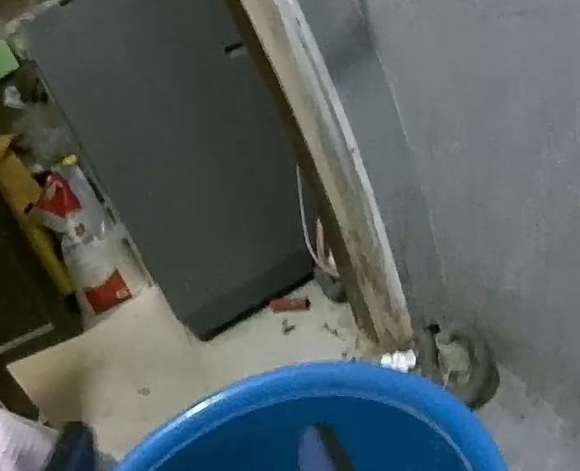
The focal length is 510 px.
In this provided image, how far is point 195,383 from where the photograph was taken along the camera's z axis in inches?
42.48

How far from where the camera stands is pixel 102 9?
0.922 meters

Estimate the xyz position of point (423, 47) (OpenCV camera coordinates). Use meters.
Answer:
(0.182, -0.248, 0.622)

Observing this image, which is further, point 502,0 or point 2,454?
point 502,0

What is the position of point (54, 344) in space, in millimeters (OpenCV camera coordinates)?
(-776, 353, 1521)

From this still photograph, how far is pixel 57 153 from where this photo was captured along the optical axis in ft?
5.090

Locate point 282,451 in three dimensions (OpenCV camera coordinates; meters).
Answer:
(-0.002, 0.153, 0.340)

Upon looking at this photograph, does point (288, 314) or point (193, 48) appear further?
point (288, 314)

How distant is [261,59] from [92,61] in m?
0.385

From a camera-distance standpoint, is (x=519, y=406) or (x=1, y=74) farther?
(x=1, y=74)

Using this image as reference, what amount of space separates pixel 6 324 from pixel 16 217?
360mm

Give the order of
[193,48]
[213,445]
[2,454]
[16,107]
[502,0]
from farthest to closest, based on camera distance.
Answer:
[16,107] > [193,48] > [502,0] > [213,445] > [2,454]

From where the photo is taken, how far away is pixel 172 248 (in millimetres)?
1110

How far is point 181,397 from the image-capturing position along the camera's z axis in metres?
1.057

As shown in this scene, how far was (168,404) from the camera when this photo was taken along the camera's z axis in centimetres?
105.2

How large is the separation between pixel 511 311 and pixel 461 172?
218 mm

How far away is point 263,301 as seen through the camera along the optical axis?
1.236 metres

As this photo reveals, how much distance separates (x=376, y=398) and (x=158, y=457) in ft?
0.506

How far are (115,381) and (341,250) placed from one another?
2.301ft

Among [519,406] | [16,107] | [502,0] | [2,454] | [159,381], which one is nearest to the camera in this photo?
[2,454]

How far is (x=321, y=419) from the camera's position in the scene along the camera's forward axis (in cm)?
31.8

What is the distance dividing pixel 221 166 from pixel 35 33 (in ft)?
1.612

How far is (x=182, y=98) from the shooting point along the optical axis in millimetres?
1034
